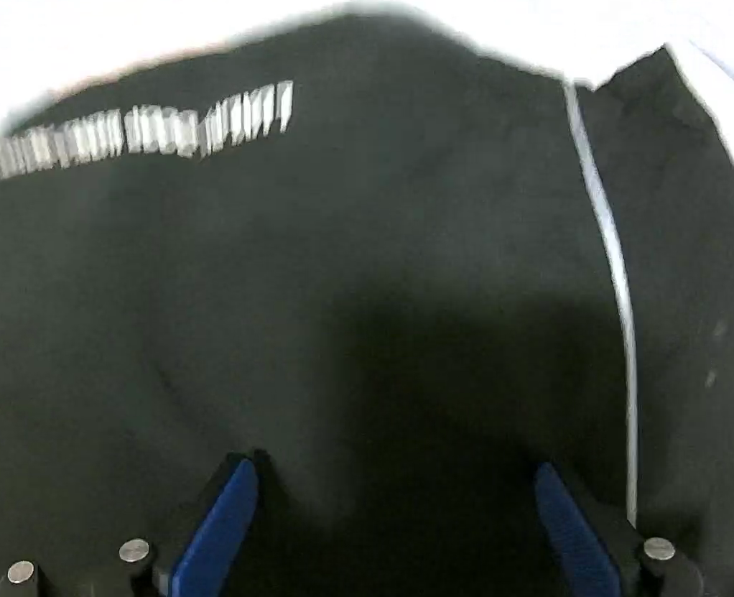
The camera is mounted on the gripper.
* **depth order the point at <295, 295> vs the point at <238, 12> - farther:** The point at <238, 12>
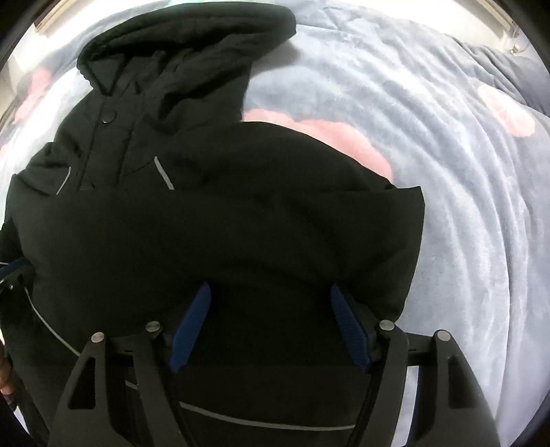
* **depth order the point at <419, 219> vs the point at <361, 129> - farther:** The point at <361, 129>
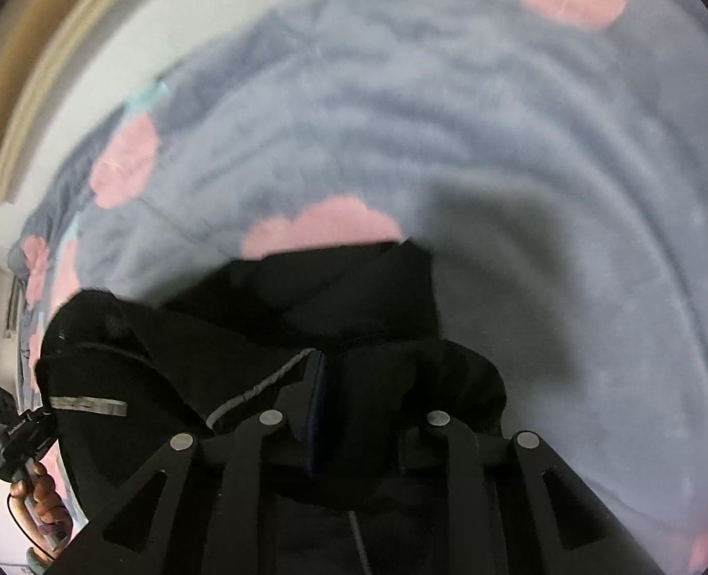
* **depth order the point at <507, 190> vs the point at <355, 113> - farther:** The point at <355, 113>
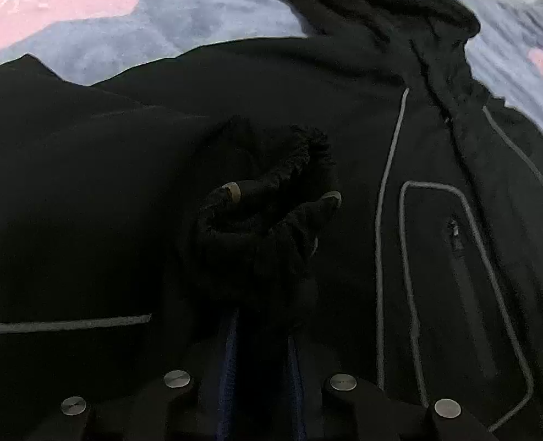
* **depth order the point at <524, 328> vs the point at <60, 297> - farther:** The point at <524, 328>
